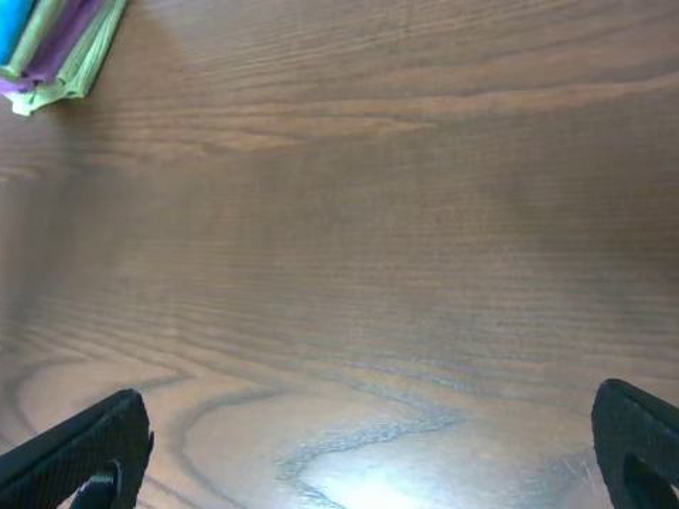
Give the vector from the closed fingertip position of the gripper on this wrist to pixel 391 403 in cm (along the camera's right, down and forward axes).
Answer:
(2.6, 5.0, 16.5)

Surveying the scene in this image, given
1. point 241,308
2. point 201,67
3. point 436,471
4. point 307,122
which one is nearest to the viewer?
point 436,471

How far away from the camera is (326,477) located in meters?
0.265

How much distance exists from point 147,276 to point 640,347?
350 mm

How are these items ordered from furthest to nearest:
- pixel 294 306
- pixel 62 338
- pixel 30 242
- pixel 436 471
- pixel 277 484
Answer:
pixel 30 242
pixel 62 338
pixel 294 306
pixel 277 484
pixel 436 471

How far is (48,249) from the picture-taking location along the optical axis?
464 mm

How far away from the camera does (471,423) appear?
23.7cm

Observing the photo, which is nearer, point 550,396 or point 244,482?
point 550,396

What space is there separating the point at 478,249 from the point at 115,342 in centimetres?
29.7

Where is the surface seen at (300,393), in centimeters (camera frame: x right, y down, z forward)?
(-2.4, 8.7, 28.8)

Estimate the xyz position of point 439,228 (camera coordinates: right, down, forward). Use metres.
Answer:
(0.061, -0.016, 0.278)

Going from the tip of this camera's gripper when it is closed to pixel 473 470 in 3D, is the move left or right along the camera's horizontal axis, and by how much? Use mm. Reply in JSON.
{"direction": "right", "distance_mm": 64}

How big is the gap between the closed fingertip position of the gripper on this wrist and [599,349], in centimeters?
17.6

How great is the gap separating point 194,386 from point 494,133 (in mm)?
265

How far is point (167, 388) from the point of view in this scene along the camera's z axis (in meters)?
0.340

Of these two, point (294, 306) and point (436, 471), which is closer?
point (436, 471)

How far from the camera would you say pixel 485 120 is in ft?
0.935

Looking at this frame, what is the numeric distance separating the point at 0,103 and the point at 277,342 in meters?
0.574

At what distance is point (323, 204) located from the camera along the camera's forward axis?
324 mm

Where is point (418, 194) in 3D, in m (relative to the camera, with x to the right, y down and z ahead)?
(0.051, -0.039, 0.292)

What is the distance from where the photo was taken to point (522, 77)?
28.2cm

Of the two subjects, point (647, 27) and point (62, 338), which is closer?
point (647, 27)

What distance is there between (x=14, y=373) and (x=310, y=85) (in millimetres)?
371

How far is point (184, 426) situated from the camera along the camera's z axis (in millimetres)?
322

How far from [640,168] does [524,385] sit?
0.427 feet

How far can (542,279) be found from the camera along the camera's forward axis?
0.241m

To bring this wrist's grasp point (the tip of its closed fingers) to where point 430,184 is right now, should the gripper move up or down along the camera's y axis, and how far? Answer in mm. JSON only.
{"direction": "up", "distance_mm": 79}
